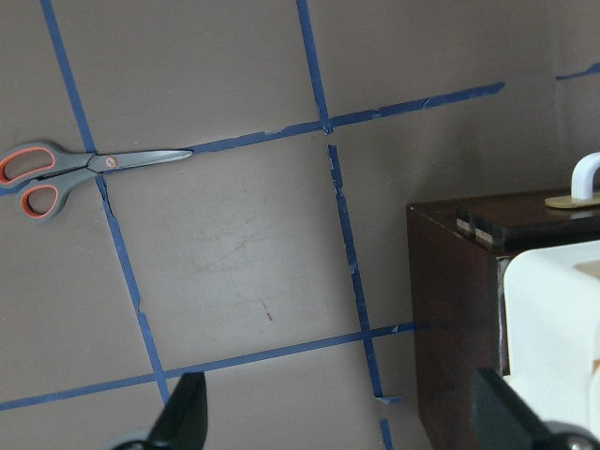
In the gripper frame, the vertical correction needed to align with the white handle at pixel [582, 182] is 7.3cm up.
Counting only the direction the gripper points, the white handle at pixel [582, 182] is ahead of the jaw tips by 14.5cm.
Centering the claw on the scissors means moving it 26.4cm left and 8.4cm up.
The axial distance from the jaws to the scissors is 29.8cm.
Compared with the jaws, the white handle at pixel [582, 182] is off to the right.
